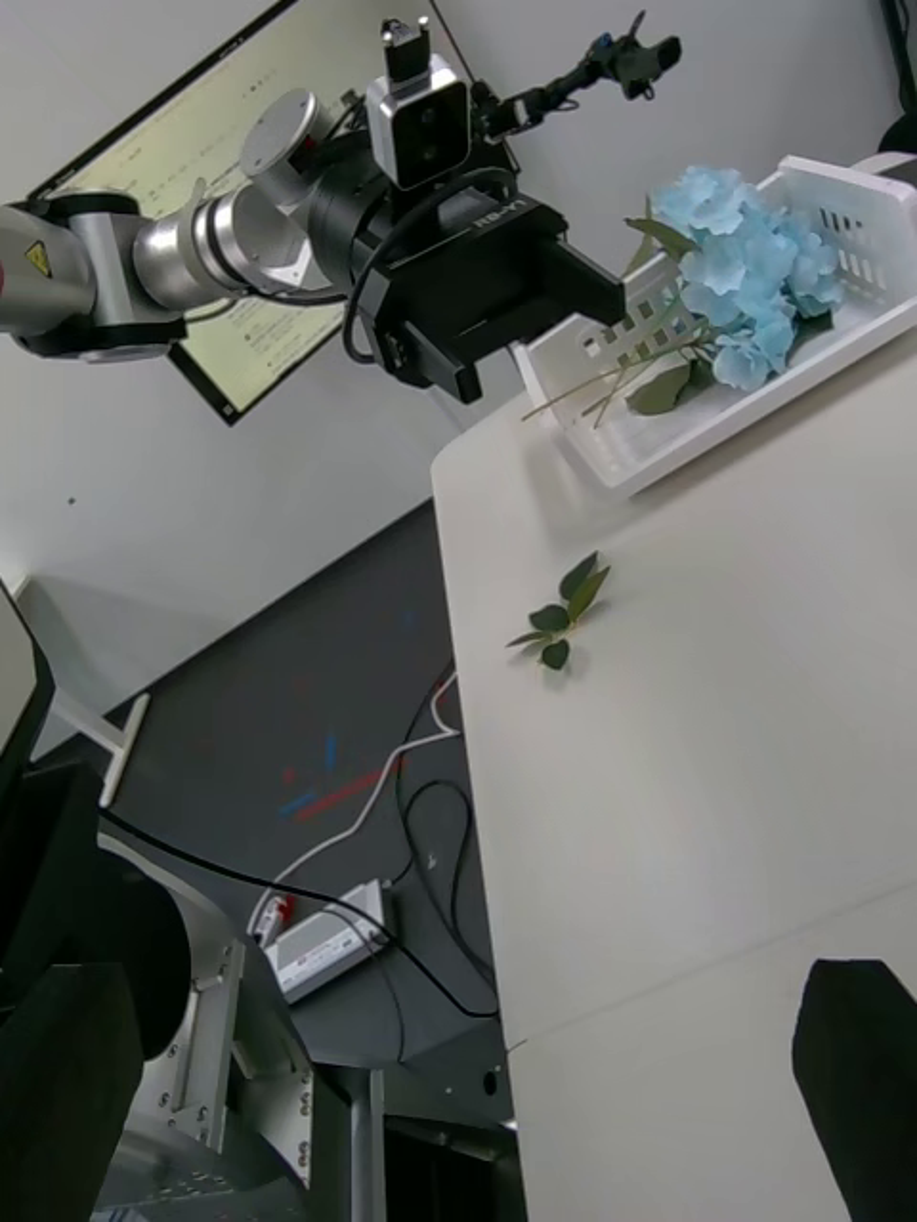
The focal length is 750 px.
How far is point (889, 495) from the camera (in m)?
0.581
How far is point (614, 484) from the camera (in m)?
0.748
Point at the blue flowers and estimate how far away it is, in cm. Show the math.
Position in the image: (749, 266)
Edges: (695, 168), (794, 349)
Apparent size = √((794 − 695)² + (349 − 168)²) = 206 px
True size ≈ 20.5 cm
Distance from the camera = focal length × true size ÷ apparent size = 750 × 20.5 ÷ 206 = 74.6 cm
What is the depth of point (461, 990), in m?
1.418
